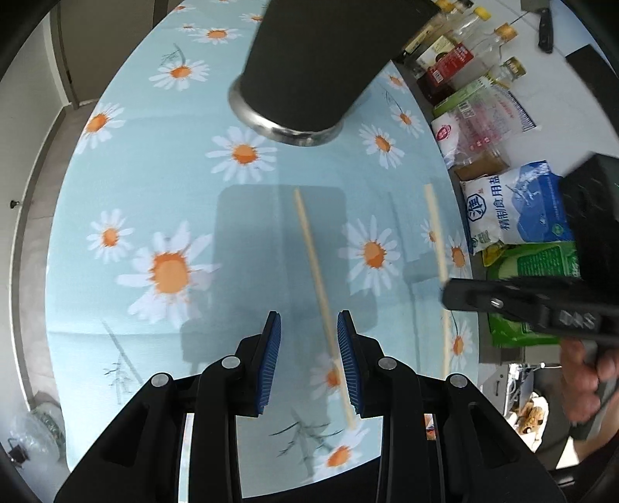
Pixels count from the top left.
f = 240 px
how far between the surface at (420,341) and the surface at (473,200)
8.1 inches.
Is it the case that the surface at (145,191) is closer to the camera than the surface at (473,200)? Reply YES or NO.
YES.
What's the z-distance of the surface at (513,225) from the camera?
8.7 inches.
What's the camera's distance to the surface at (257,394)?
2.7 inches.
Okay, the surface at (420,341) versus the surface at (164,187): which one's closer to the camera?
The surface at (164,187).
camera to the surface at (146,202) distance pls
5.2 inches.
